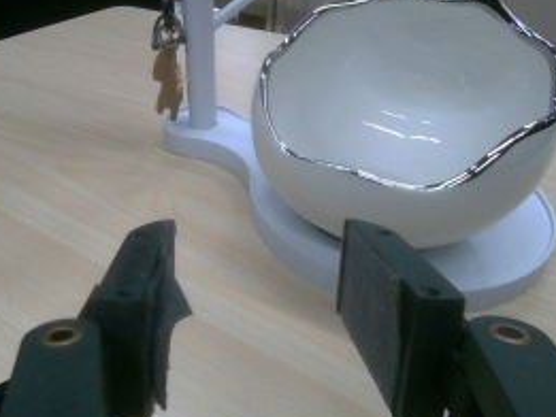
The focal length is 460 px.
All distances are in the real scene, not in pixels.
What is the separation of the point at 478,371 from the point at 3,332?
0.199 meters

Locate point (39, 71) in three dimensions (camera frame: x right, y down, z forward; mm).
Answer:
(-238, -138, 440)

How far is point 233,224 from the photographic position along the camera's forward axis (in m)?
0.268

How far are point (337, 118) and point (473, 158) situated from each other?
0.072 m

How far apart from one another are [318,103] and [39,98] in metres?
0.268

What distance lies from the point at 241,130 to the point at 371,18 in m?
0.118

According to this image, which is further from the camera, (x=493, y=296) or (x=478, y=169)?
(x=493, y=296)

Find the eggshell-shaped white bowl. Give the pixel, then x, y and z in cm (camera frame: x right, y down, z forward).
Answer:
[416, 107], at (7.4, -5.5, 26.7)

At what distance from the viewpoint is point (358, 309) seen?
0.309 ft

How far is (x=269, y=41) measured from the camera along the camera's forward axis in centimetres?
53.9

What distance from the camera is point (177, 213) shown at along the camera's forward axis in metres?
0.271

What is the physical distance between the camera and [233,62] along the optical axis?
482 mm

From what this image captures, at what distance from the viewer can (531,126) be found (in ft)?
0.598

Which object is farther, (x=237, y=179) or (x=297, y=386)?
(x=237, y=179)

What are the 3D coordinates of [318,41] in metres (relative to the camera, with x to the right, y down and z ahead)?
(0.020, -0.088, 0.251)

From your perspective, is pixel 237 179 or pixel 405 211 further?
pixel 237 179

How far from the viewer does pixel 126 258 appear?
0.082 metres

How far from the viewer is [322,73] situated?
259mm
